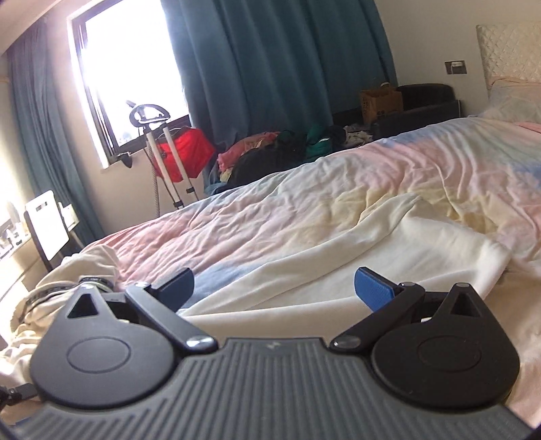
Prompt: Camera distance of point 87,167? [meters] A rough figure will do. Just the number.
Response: 1.6

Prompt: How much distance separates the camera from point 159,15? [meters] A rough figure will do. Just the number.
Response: 1.4

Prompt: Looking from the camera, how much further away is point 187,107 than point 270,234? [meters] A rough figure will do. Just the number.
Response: 1.0

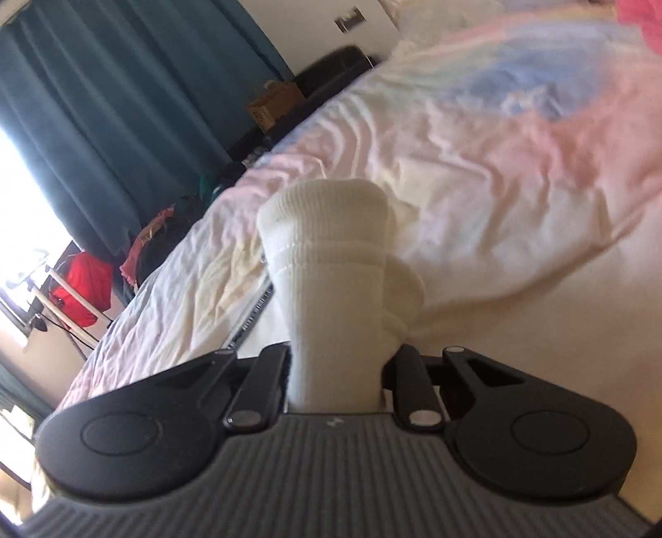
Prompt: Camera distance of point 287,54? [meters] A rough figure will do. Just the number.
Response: 1.6

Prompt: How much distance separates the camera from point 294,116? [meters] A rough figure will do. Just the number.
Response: 1.1

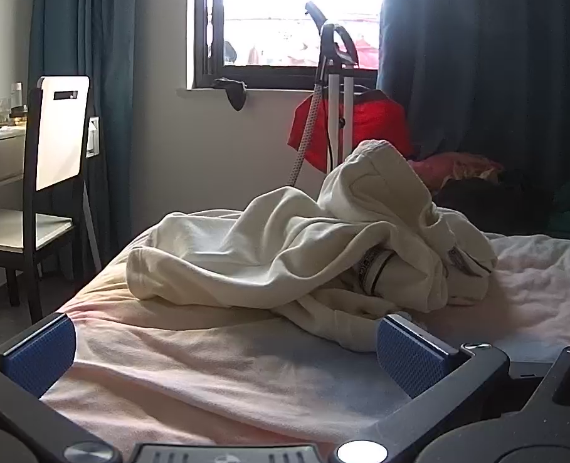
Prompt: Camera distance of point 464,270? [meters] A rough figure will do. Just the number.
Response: 0.6

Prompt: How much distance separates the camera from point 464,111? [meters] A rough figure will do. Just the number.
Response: 1.7

